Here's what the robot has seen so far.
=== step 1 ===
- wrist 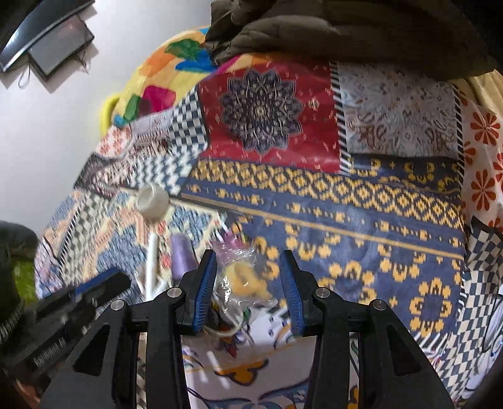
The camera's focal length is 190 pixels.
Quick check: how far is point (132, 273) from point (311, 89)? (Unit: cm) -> 28.6 centimeters.
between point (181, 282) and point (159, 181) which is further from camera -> Point (159, 181).
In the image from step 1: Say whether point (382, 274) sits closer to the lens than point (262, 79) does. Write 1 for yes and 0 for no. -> 1
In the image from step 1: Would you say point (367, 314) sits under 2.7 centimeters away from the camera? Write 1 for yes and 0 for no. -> 0
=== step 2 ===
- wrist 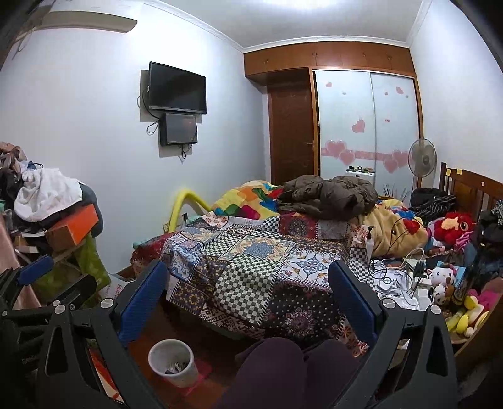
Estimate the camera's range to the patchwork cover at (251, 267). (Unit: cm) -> 67.3 centimeters.
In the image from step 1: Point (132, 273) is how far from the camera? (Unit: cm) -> 17.9 centimeters.
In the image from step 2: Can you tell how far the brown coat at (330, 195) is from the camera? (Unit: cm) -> 83.9 centimeters.
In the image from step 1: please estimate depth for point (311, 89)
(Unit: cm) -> 18.0 centimeters.
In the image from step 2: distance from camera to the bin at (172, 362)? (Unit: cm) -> 62.2 centimeters.
